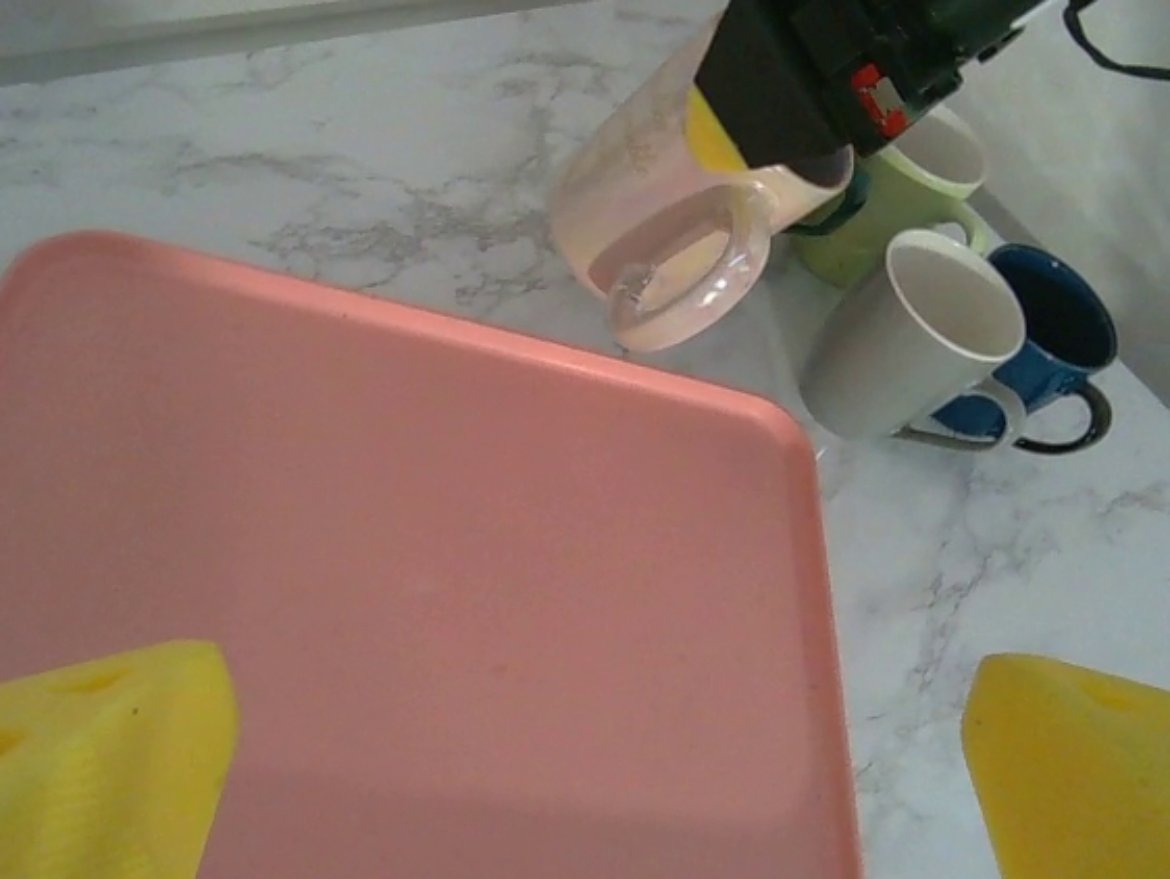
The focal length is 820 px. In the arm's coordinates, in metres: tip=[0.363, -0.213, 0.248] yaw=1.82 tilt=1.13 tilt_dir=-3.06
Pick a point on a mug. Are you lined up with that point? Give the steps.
Mug: at (663, 228)
Spot straight below the gripper: (372, 872)
Gap right in the image: about 0.069 m
Gap up in the image: about 0.230 m
Image right, in the arm's axes = (cos(yaw), sin(yaw)) = (cos(1.82), sin(1.82)) = (-0.247, 0.969)
Image up, in the arm's axes = (-sin(yaw), cos(yaw)) = (-0.969, -0.247)
Move = gap right * image right + gap up * image up = 0.069 * (-0.247, 0.969) + 0.230 * (-0.969, -0.247) = (-0.240, 0.010) m
Goal = tip + move = (0.363, -0.213) + (-0.240, 0.010) = (0.123, -0.203) m
Distance to move = sqrt((-0.240)^2 + 0.010^2) = 0.240 m
Lined up (within 0.02 m)? 0.240 >= 0.02, so no
